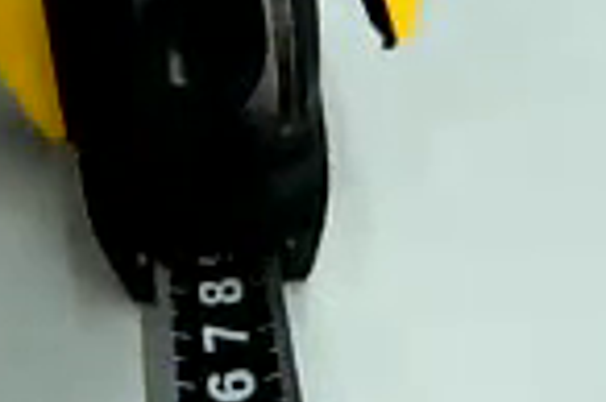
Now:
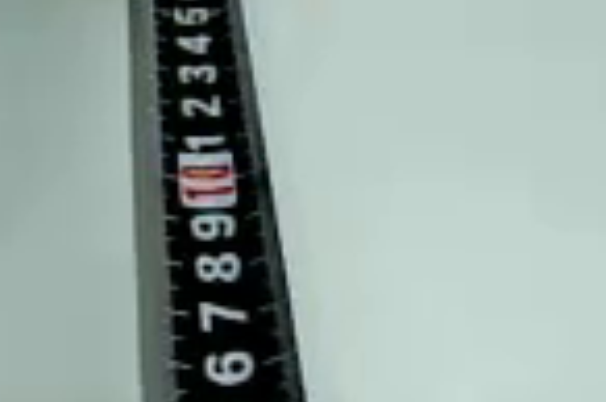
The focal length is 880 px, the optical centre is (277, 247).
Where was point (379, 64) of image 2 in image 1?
out of view
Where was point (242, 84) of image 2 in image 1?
out of view
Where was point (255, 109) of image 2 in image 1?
out of view
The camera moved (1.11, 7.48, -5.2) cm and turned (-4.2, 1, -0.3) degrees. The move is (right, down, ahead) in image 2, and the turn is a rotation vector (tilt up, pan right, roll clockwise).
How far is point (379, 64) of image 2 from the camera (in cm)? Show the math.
Same point in image 1: out of view, so can't triangulate
Estimated depth ~ 19.8 cm
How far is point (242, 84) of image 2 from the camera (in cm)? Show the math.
Same point in image 1: out of view, so can't triangulate
Estimated depth ~ 18.6 cm
